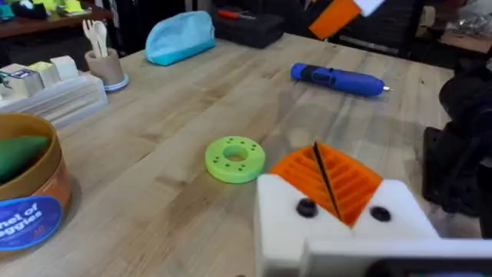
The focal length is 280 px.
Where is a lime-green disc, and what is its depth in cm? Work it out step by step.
Position in the image: (234, 154)
Edge pixels: (205, 159), (264, 159)
Span in the image = 264 - 205 = 59 px
True span ≈ 8.5 cm
Depth = focal length × true span / span in the image = 280 × 8.5 / 59 = 40.3 cm
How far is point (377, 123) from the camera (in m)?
0.541
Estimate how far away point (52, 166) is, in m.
0.278
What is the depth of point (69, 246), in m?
0.301
